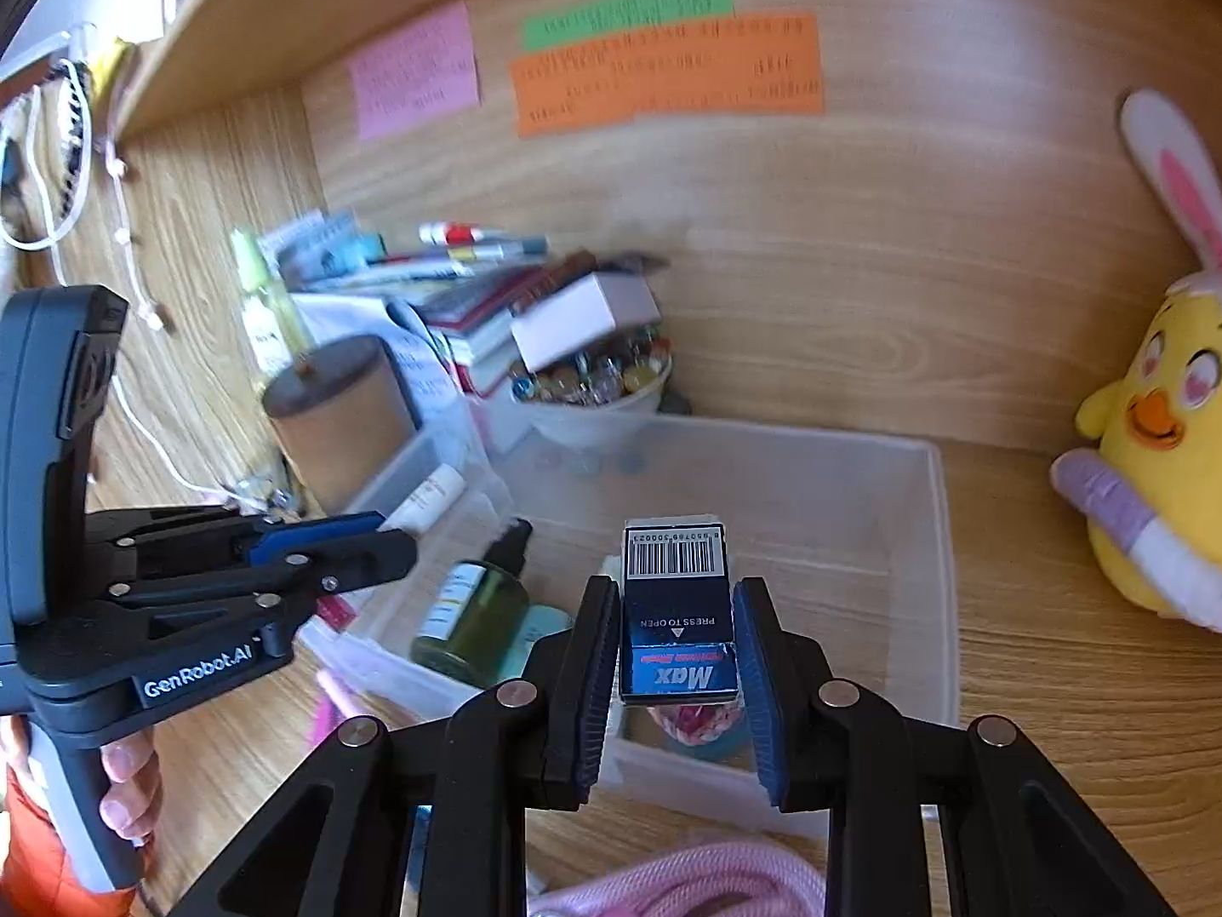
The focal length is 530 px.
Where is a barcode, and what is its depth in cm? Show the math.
Location: (676, 555)
Endpoints: (627, 553), (722, 551)
Apparent size = √((722 - 627)² + (553 - 551)²) = 95 px
Real size ≈ 2.4 cm
Depth = focal length × real size / apparent size = 530 × 2.4 / 95 = 13.4 cm
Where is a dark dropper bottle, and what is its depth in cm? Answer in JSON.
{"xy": [477, 608], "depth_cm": 21.2}
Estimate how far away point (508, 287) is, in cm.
32.0
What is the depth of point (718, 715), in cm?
17.7
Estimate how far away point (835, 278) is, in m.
0.302
